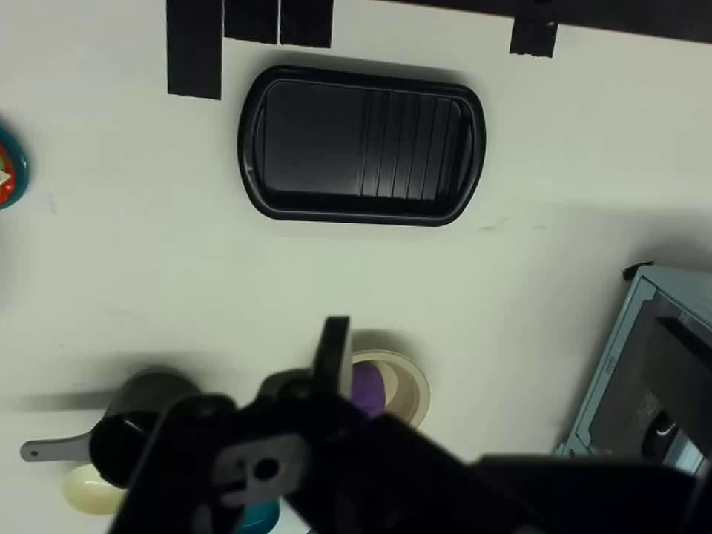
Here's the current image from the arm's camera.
1. Is the point at column 236, row 413 in excess of 6in from the lens?
No.
2. I'd like the distance from the camera to the point at column 225, row 61. (in inches) Reply in plain English.
Roughly 21.0in from the viewpoint.
3. What's the depth to the point at column 443, row 439? (in inches) Reply in plain English.
Close to 30.7in.
4. How far into the scene is the point at column 515, row 293, counting from the camera? (in inches) Reply in plain English.
Depth: 27.2in.
5. Length of the straight line joining the point at column 236, row 413 and the point at column 126, row 375? (in inches) Reply in plain English.
Looks like 24.2in.
6. Depth reading at the point at column 506, row 36? (in inches) Reply in plain English.
Its depth is about 21.9in.
7. How far is the point at column 443, row 439 located from the point at column 225, row 61? (in inches) Reply in plain English.
It's about 22.4in.
8. Distance of the point at column 638, row 437 relative to the point at column 515, row 293? (in inches) Reply in plain English.
Looks like 9.0in.
